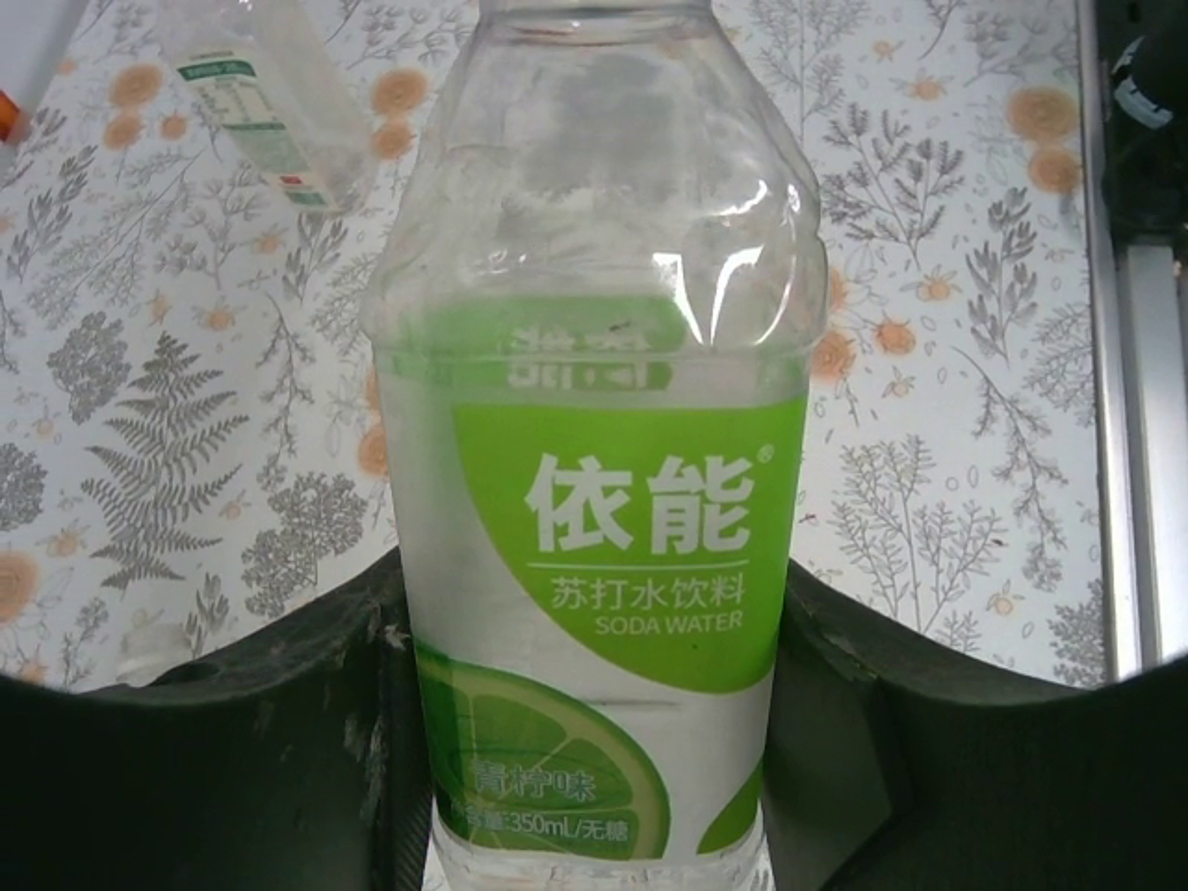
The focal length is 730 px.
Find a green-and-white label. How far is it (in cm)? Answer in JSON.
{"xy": [225, 78], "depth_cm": 36.4}
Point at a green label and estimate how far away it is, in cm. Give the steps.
Position in the image: (637, 520)
Endpoints: (499, 551), (787, 545)
Size in the image = sqrt((787 - 499)^2 + (551 - 545)^2) = 288 px
True size: about 3.6 cm
Distance = focal length * true size / size in the image = 730 * 3.6 / 288 = 9.1 cm
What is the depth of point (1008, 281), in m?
0.395
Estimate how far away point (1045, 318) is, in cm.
38.6
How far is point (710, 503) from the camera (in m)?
0.084
